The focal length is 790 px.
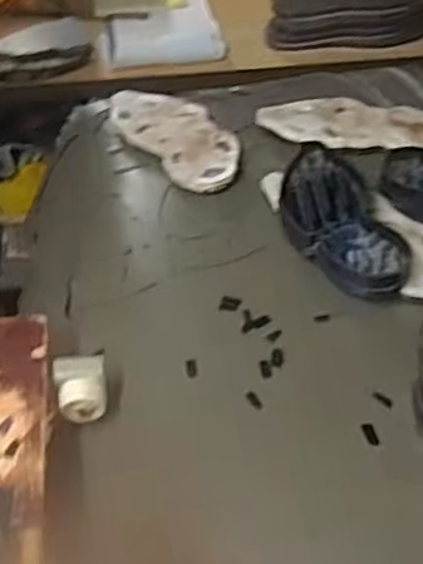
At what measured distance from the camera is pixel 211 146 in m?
1.06

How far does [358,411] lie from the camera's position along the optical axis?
0.78 m

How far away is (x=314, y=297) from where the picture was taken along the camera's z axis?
0.88 meters

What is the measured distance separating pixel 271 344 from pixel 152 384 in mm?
131

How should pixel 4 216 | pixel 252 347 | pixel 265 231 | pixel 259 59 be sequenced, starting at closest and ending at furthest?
1. pixel 252 347
2. pixel 265 231
3. pixel 259 59
4. pixel 4 216

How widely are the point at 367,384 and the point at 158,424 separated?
20.6 cm

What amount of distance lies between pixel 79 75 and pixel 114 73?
2.73 inches

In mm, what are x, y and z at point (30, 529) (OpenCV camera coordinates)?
(-136, 184, 605)

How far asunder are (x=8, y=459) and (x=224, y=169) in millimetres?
480

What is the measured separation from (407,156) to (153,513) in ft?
1.69

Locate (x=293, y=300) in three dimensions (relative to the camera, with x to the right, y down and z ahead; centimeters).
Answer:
(8.7, 1.8, 87.9)

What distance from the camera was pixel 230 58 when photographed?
59.22 inches

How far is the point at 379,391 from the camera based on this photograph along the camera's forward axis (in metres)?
0.79

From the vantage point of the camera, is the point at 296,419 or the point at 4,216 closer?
the point at 296,419

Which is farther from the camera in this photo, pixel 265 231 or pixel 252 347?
pixel 265 231

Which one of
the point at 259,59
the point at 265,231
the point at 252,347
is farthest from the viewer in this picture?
the point at 259,59

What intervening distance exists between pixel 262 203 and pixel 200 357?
24.7 cm

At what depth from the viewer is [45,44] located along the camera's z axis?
1469 millimetres

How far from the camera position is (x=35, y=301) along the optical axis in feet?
3.15

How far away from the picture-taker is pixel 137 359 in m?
0.83

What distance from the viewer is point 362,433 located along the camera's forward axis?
768 millimetres

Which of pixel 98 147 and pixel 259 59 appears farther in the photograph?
pixel 259 59

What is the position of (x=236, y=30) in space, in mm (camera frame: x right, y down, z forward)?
(54, -532, 1631)
